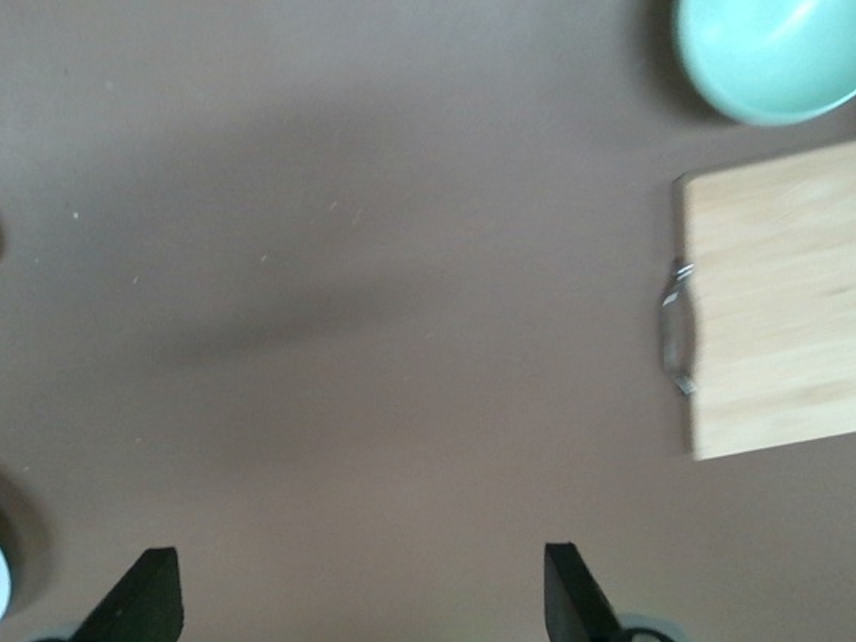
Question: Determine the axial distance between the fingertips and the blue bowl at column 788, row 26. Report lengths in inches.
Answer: About 9.5 inches, forward only.

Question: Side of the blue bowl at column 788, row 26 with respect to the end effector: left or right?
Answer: Looks like right.

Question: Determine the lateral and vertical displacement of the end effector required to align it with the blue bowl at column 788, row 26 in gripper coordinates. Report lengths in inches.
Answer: Move the gripper 9.9 inches right and 8.7 inches up.

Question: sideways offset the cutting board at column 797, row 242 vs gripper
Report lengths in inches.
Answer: Just about 11.6 inches right.

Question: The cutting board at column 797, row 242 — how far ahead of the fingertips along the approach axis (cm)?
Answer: The cutting board at column 797, row 242 is 28.4 centimeters ahead.

